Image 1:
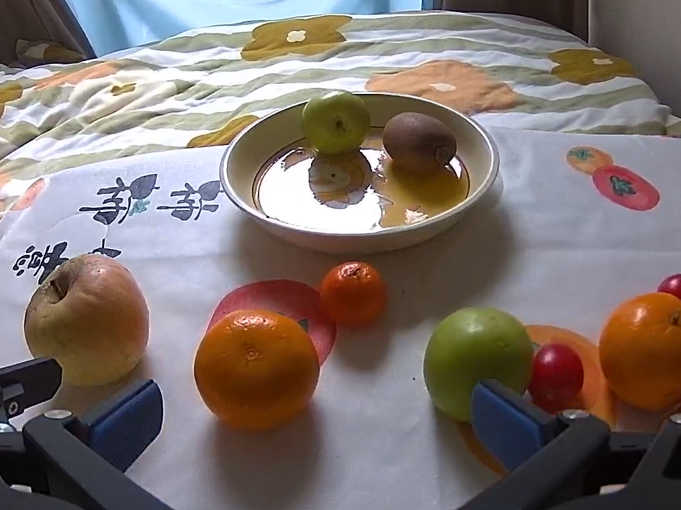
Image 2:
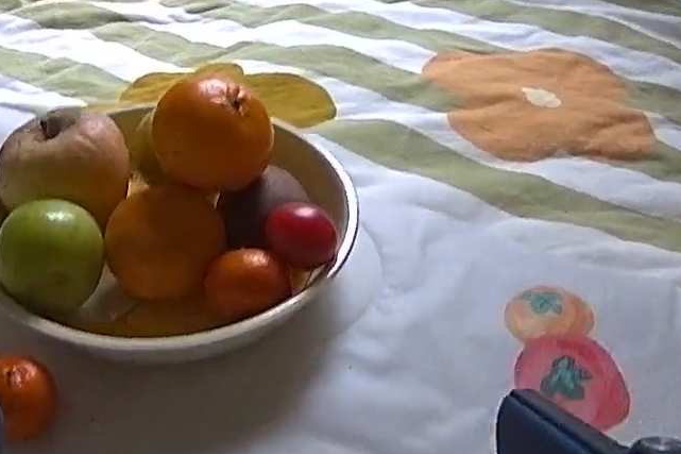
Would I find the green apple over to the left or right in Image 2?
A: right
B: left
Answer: B
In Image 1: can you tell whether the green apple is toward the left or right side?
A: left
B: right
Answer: B
